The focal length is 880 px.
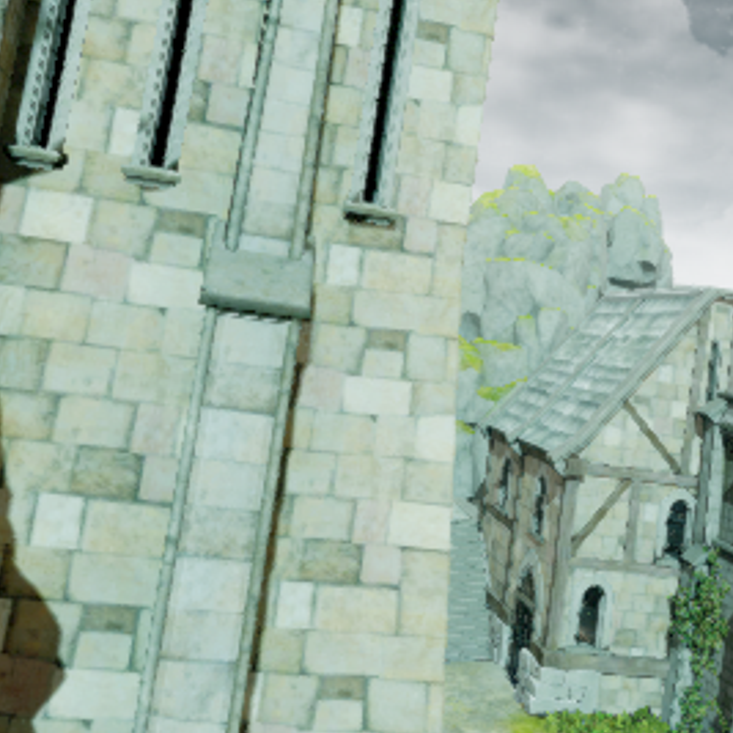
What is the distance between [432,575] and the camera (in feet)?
26.2

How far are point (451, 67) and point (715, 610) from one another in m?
23.2

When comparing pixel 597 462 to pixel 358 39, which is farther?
pixel 597 462

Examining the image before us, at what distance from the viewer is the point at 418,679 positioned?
7952 millimetres

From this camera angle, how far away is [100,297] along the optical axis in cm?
760

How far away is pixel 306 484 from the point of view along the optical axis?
25.7ft

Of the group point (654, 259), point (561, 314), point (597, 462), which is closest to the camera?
point (597, 462)

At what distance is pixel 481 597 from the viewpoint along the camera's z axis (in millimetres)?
33579

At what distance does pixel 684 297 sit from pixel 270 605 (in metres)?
24.4

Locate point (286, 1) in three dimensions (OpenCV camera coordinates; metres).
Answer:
(-0.69, -3.22, 7.37)

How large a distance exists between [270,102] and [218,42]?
0.84 m

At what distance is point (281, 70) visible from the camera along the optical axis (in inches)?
292

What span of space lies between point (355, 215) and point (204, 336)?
1736 mm

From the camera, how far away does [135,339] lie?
7.64m

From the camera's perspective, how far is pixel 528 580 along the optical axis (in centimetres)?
3000

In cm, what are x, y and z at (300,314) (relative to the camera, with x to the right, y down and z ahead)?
(-52, -47, 725)

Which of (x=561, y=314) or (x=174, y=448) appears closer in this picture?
(x=174, y=448)

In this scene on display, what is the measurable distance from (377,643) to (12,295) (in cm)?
424

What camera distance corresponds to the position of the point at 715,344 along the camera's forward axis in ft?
92.5

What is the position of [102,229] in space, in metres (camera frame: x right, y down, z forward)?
(-2.24, -1.23, 7.61)

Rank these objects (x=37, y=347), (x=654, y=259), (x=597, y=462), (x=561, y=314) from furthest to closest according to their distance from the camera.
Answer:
(x=654, y=259), (x=561, y=314), (x=597, y=462), (x=37, y=347)

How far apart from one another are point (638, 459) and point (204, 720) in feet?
74.8

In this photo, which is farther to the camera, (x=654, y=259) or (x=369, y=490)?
(x=654, y=259)
